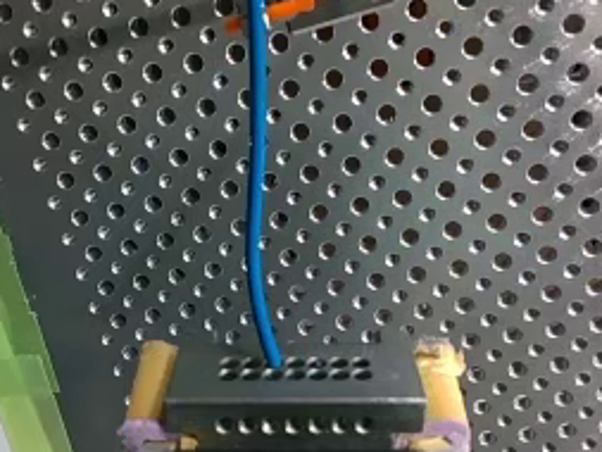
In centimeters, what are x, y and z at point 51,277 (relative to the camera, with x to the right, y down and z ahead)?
(-13.1, 2.7, 37.3)

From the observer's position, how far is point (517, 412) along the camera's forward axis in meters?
0.368

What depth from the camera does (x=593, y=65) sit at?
0.307m

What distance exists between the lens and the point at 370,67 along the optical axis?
0.322 meters

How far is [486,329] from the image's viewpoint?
0.354m

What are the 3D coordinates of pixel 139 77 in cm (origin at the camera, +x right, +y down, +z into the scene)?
(-7.4, -6.8, 33.1)

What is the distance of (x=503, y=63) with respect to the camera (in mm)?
313

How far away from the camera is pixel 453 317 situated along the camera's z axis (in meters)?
0.354

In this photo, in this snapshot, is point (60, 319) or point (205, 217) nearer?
point (205, 217)

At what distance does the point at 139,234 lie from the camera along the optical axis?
14.12 inches

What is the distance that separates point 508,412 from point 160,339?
0.186 m

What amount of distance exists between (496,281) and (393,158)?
0.078m

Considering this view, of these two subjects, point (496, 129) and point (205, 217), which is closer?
point (496, 129)

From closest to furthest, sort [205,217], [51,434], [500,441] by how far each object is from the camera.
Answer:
1. [205,217]
2. [500,441]
3. [51,434]

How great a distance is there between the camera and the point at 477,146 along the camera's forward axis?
0.325 m

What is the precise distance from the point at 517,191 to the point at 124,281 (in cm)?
19.9

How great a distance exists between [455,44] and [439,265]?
0.335ft

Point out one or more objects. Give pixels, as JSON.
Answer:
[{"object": "blue cable", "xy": [258, 198]}, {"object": "black connector", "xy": [293, 396]}]
